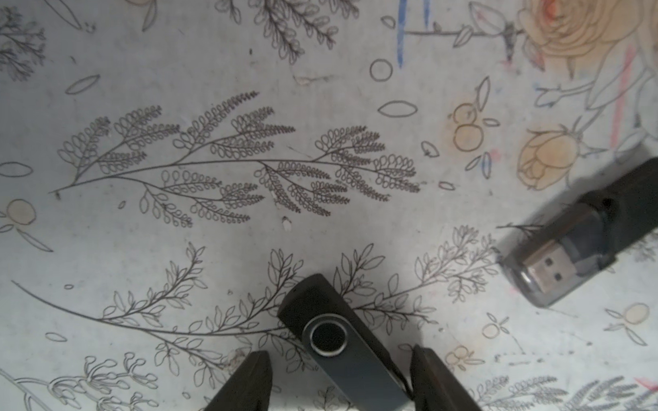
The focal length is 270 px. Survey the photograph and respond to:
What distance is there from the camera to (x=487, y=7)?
7.3cm

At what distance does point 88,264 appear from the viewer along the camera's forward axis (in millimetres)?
88

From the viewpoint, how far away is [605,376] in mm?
99

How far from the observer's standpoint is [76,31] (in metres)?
0.074

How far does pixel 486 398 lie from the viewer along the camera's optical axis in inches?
3.97

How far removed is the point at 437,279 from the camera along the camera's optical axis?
0.295ft

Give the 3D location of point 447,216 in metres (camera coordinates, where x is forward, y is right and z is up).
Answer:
(0.085, 0.038, -0.003)

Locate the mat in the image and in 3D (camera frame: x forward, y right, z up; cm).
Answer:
(197, 69), at (7.6, -3.7, 3.5)

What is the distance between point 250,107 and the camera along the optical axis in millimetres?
78

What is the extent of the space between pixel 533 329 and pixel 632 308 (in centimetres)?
3.5

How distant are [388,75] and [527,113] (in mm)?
43

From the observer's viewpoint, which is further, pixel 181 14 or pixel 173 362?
pixel 173 362

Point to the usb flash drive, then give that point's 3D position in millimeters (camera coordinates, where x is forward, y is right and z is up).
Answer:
(347, 356), at (85, 6, -44)

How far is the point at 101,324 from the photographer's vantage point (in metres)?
0.093

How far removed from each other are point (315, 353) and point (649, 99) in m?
0.123

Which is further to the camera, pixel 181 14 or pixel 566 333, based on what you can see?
pixel 566 333

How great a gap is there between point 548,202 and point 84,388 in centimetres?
17.0

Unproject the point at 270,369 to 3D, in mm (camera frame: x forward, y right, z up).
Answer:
(95, -20, -54)
